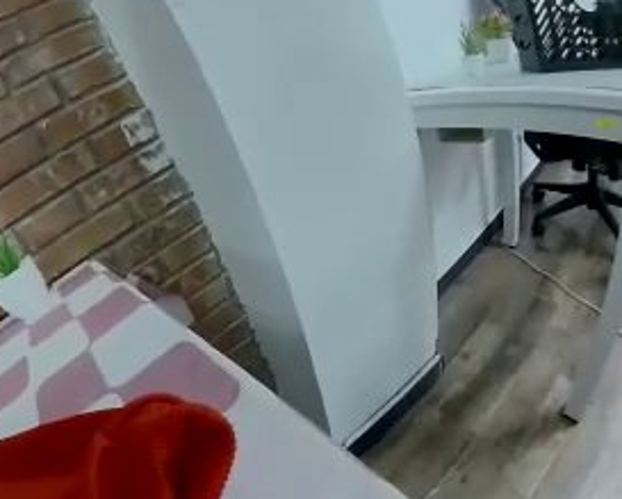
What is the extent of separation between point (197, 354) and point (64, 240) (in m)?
0.428

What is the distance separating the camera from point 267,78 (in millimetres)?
497

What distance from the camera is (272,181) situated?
52.2 cm

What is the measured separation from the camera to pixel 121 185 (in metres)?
0.540

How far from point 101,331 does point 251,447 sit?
0.211 m

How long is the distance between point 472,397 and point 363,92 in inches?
33.03

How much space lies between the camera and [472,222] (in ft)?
4.856

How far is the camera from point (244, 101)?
18.73 inches

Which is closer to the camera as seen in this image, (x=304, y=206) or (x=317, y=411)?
(x=304, y=206)

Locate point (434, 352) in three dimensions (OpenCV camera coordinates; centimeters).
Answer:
(36.2, 27.3, 100.3)

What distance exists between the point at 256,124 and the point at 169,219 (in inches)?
9.64

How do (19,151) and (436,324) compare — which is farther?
(436,324)

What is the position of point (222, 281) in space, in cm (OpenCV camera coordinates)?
(-18.0, 6.3, 70.7)

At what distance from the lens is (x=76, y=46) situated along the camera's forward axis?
0.464 m

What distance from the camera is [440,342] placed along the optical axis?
1174 millimetres

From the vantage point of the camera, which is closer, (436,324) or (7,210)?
(7,210)

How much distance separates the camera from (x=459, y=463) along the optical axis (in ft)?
2.643

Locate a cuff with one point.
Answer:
(153, 461)
